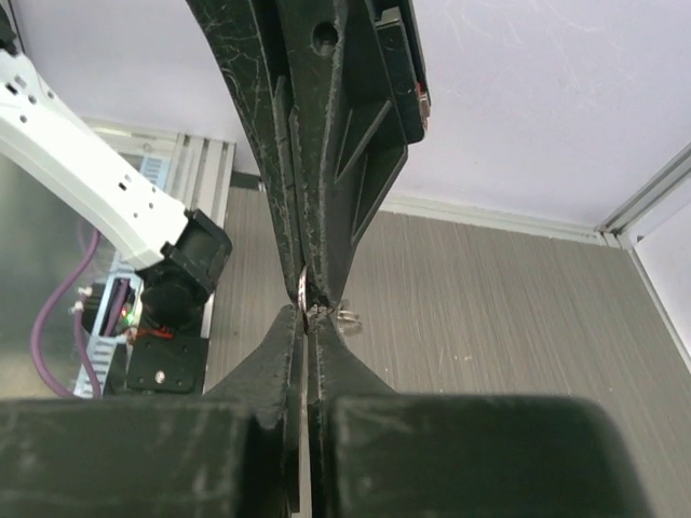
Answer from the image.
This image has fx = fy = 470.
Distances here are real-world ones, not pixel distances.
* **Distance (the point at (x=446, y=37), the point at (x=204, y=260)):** 17.0 in
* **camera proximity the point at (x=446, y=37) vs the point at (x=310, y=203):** The point at (x=310, y=203)
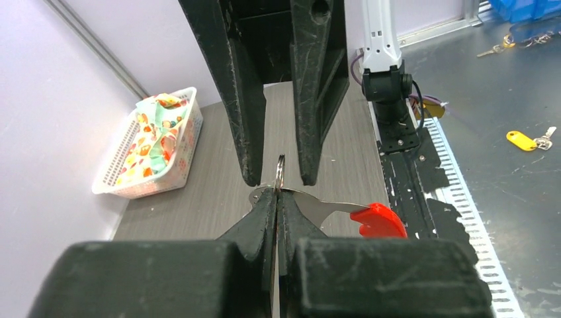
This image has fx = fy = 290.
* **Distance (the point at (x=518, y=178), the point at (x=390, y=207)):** 8.0 in
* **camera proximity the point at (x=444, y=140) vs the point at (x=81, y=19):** The point at (x=444, y=140)
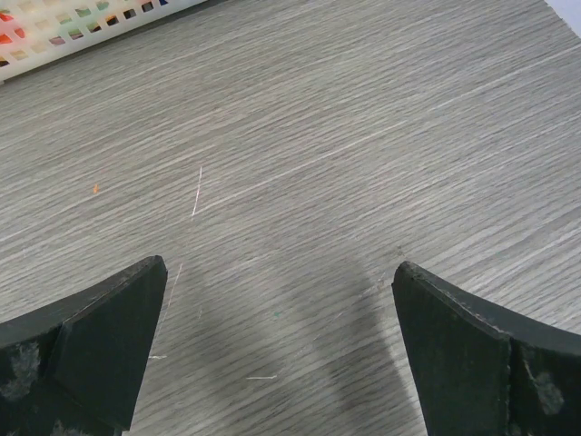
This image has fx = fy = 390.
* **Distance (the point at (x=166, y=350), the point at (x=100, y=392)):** 2.9 in
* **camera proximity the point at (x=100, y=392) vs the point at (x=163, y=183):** The point at (x=100, y=392)
